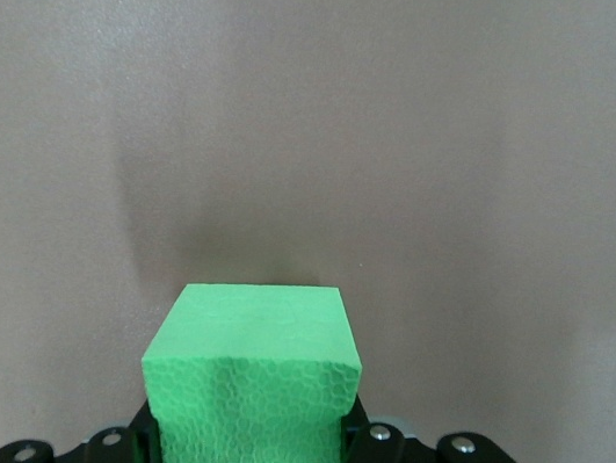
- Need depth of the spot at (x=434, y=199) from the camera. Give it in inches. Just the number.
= 7.1
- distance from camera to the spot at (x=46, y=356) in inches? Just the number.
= 6.9
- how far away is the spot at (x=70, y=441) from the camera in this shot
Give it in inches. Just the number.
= 7.3
